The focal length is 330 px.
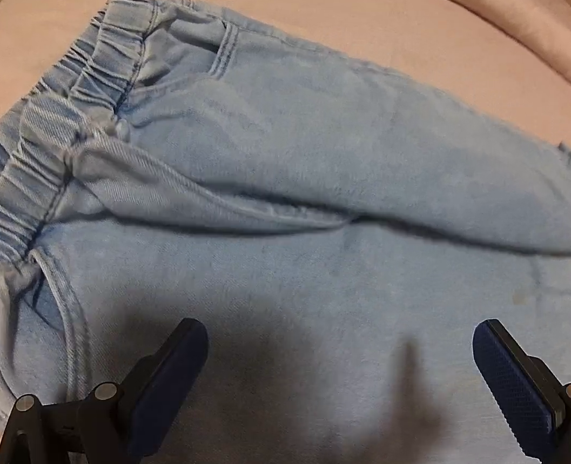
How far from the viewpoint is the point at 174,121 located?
0.496 feet

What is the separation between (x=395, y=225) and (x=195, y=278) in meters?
0.105

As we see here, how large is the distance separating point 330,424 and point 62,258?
12.8 cm

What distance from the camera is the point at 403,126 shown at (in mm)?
186

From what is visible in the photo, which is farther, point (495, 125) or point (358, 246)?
point (495, 125)

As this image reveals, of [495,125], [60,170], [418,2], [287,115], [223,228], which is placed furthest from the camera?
[418,2]

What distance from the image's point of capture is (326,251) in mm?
156

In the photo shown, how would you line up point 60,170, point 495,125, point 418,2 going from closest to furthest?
point 60,170
point 495,125
point 418,2

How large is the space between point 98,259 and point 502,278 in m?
0.218

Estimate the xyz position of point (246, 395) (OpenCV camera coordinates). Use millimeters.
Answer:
(-17, 62, 119)

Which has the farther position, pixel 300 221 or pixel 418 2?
pixel 418 2

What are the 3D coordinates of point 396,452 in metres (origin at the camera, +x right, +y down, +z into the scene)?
(0.044, 0.096, 0.118)

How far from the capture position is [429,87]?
245mm

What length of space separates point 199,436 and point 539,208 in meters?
0.230

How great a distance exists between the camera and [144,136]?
14.9cm

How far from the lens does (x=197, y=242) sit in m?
0.144

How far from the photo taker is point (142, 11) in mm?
154

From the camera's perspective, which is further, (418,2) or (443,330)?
(418,2)

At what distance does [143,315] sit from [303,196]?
8.5cm

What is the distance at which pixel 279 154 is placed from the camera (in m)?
0.150

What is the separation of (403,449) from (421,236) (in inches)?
4.36

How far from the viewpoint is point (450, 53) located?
1.032 feet

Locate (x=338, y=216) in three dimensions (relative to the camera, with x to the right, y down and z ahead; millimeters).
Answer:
(25, -7, 161)
